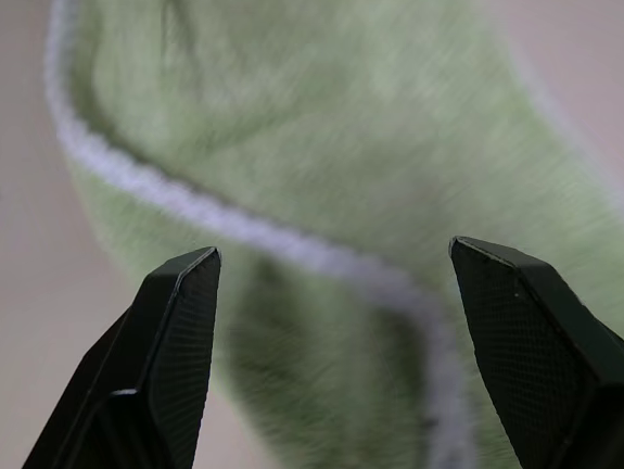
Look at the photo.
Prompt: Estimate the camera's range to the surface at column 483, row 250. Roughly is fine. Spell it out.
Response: nine centimetres

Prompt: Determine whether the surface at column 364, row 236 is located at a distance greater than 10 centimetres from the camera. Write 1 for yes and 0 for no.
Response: 1

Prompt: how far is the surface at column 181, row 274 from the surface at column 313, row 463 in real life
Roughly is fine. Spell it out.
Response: six centimetres

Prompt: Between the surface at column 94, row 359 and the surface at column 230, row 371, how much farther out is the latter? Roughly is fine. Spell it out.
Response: five centimetres

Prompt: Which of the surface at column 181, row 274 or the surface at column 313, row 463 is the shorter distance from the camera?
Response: the surface at column 181, row 274

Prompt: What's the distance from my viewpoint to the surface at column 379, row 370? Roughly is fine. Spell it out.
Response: twelve centimetres

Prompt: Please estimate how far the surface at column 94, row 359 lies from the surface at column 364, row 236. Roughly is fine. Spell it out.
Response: nine centimetres

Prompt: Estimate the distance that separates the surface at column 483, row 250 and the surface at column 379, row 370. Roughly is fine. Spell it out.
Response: five centimetres

